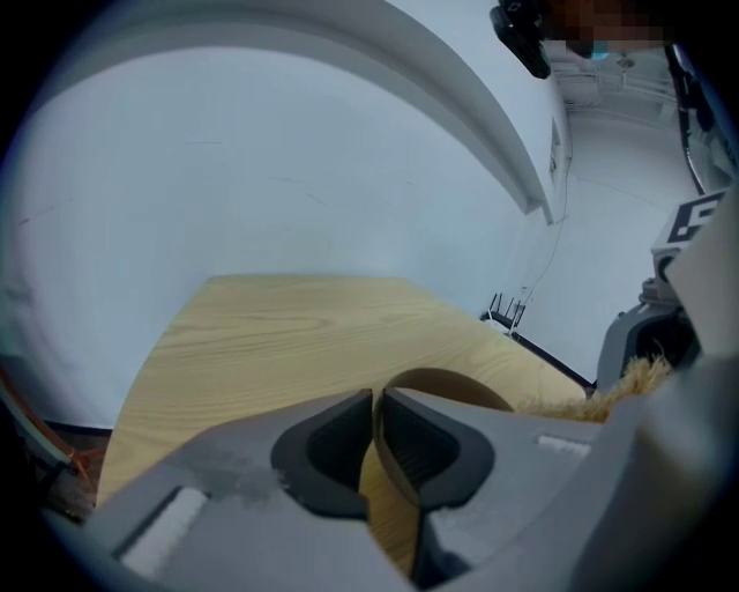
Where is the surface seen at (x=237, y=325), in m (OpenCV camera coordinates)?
(-0.188, 0.036, 0.206)

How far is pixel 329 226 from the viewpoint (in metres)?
0.42

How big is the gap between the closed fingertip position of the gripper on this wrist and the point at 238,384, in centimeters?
14.2

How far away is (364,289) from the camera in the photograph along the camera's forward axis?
415 millimetres

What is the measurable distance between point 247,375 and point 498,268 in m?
1.44

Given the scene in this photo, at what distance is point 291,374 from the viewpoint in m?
0.16

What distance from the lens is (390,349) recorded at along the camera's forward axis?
229 millimetres

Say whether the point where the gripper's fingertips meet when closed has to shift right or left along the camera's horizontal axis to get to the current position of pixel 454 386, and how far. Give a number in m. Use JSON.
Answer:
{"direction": "right", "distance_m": 0.068}

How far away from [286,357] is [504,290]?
5.436 ft

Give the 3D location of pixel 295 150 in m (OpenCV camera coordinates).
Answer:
(-0.172, -0.331, 0.299)

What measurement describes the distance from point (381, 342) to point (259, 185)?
1.324 ft

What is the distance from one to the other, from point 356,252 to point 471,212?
599 millimetres

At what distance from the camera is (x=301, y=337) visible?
218 millimetres

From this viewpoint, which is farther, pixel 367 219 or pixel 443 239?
pixel 443 239

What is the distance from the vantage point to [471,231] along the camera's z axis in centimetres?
74.7

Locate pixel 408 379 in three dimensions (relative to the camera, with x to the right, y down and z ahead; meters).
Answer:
(0.031, 0.069, 0.141)

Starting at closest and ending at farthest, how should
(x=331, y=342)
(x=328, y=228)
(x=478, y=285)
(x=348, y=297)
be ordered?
1. (x=331, y=342)
2. (x=348, y=297)
3. (x=328, y=228)
4. (x=478, y=285)

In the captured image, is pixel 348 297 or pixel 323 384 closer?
pixel 323 384

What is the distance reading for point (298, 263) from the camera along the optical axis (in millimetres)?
421

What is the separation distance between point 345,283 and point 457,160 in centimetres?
64.5

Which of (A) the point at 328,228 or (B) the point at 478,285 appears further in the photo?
(B) the point at 478,285

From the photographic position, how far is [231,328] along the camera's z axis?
0.644 feet

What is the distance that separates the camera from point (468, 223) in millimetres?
708

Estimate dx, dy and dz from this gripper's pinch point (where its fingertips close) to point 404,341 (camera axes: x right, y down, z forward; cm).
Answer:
(3.9, 0.9, 14.1)

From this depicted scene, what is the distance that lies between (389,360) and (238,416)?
0.558ft

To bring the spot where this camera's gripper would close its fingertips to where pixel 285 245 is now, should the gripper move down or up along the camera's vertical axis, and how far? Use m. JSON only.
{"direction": "up", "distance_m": 0.184}

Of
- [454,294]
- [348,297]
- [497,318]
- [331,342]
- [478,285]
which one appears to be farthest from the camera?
[497,318]
